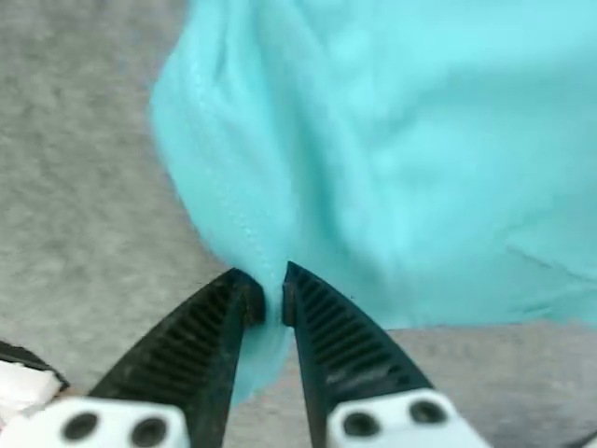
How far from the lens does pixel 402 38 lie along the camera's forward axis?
0.378ft

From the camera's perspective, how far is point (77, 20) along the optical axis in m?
0.12

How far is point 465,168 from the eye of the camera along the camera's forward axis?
133mm

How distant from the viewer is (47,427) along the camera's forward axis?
71 millimetres

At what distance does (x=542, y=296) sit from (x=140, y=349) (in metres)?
0.14

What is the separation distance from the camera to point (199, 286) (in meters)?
0.17

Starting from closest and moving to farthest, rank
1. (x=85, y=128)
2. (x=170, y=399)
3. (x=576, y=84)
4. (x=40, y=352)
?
(x=170, y=399) < (x=576, y=84) < (x=85, y=128) < (x=40, y=352)

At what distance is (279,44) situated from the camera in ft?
0.39

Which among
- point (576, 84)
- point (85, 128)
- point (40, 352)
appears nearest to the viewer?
point (576, 84)

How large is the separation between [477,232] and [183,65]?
0.11 m

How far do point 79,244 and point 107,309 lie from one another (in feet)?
0.11

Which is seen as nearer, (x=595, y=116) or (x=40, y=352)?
(x=595, y=116)

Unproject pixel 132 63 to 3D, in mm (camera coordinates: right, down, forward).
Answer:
(-48, -46, 127)

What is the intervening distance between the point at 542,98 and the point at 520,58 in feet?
0.05

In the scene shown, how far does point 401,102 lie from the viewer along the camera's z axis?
0.405 feet

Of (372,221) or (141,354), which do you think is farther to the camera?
(372,221)

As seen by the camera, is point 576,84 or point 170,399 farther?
point 576,84

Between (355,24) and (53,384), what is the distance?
20.6cm

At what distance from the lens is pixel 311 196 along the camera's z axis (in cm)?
13.9

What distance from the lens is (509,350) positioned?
17.3cm

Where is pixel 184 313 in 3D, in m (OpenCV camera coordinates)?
(-0.027, 0.023, 0.103)

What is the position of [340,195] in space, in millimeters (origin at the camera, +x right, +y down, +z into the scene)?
(15, -7, 138)

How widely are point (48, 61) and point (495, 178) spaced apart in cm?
14.3
